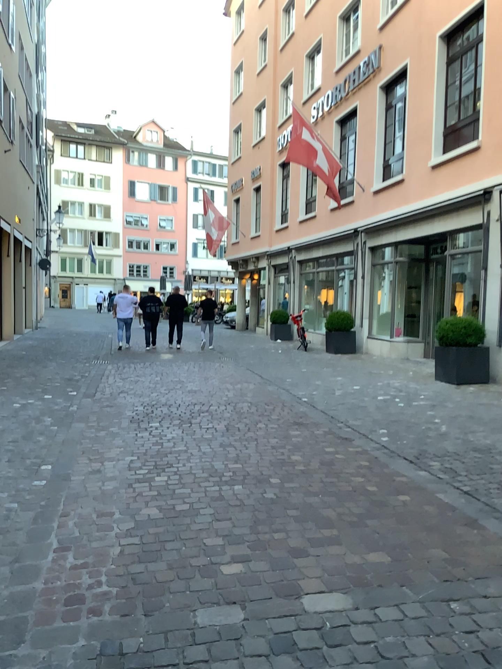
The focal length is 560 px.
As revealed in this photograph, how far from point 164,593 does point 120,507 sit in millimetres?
1095

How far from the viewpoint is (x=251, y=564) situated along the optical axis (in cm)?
269

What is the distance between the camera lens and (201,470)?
13.8 feet

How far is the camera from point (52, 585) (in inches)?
100

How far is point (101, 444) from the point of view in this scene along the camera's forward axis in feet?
16.2

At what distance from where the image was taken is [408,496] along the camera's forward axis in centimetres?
372

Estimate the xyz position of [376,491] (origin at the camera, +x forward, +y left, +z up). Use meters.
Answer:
(3.81, -0.86, -1.12)

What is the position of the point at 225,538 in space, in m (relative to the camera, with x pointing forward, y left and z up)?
(2.99, 0.13, -1.13)

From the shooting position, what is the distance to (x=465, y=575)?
263cm

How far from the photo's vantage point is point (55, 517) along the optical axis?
3.32 metres

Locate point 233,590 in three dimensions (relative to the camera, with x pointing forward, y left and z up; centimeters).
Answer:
(246, 8, -116)

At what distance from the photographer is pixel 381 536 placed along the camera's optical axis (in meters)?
3.05

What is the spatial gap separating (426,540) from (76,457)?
2.83 m

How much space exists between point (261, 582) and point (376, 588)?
0.51 m

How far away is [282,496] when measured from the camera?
364cm
